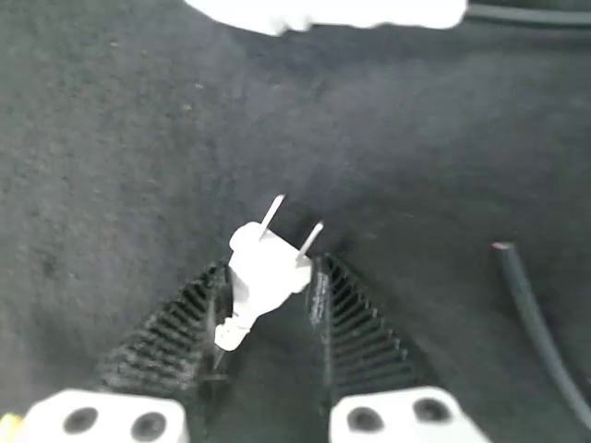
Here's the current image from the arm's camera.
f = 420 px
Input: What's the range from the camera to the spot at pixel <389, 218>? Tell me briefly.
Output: Roughly 12.9 cm.
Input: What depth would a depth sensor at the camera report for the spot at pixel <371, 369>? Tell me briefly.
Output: About 8.7 cm from the camera.
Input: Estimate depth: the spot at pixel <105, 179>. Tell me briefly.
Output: Roughly 13.9 cm from the viewpoint.
